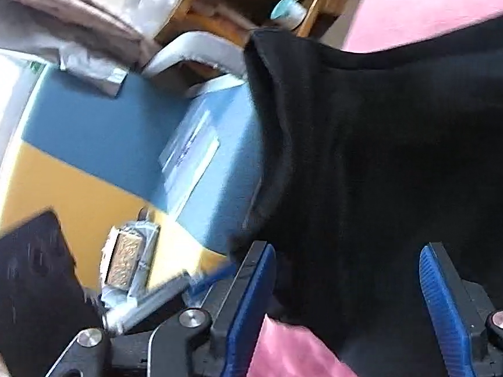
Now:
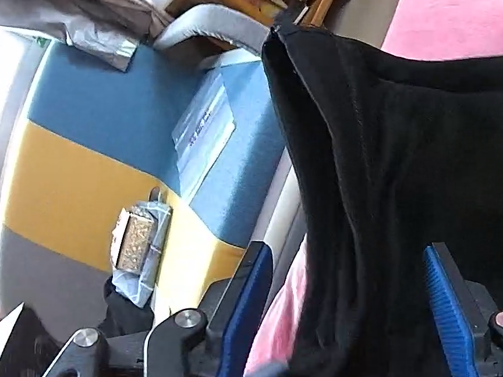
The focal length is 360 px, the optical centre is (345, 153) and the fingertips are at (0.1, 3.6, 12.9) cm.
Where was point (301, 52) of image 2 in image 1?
[269, 46]
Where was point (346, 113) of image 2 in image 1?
[300, 95]
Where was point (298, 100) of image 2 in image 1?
[267, 88]
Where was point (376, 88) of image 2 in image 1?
[329, 72]
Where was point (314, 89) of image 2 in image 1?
[278, 77]
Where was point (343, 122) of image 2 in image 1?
[297, 103]
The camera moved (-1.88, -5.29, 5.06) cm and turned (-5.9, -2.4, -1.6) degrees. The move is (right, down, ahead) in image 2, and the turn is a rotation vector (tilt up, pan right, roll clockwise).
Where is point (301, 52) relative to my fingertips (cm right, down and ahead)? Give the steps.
Same point in image 1: (269, 46)
Lens distortion: too large to triangulate
Depth by eye: about 18.3 cm
Right of the camera: about -2.3 cm
Down from the camera: about -5.3 cm
From the fingertips = (right, down, depth) - fingertips = (-2.3, -5.3, 18.3) - (0.1, 3.6, 12.9) = (-2.4, -8.9, 5.4) cm
If I closed now, would that point be between the fingertips? no
